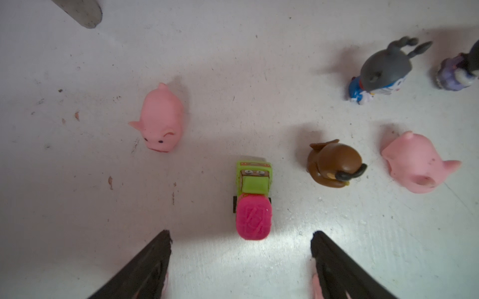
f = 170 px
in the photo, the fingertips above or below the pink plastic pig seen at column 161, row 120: below
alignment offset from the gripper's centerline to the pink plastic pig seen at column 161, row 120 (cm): 6 to the left and 5 up
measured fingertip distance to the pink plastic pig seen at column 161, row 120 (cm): 10
